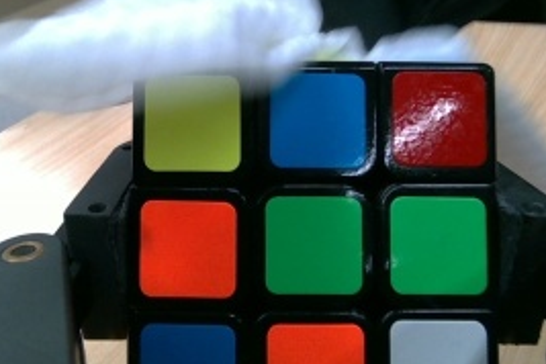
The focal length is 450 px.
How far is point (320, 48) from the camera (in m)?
0.09
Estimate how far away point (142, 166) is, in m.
0.07
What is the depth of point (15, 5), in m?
1.49
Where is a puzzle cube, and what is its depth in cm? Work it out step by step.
Location: (313, 242)
Opposite edges: (129, 234), (495, 234)
Apparent span = 495 - 129 = 366 px
Actual span ≈ 5.9 cm
Depth = focal length · actual span / apparent span = 450 · 5.9 / 366 = 7.3 cm
